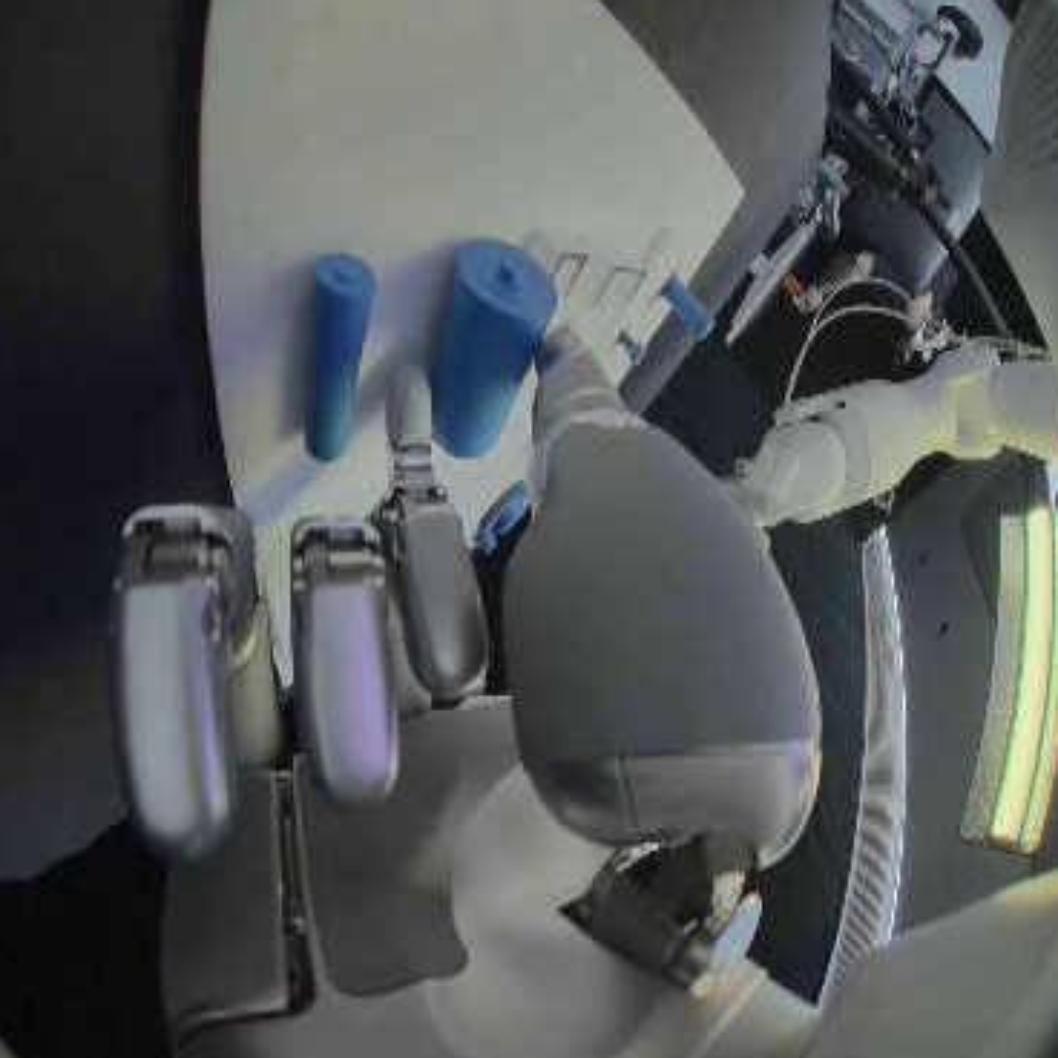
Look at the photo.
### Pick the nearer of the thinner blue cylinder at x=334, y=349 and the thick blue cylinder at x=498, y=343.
Looks like the thinner blue cylinder.

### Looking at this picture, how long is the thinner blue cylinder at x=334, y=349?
About 49 millimetres.

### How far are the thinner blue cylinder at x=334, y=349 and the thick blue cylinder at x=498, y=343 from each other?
~50 millimetres

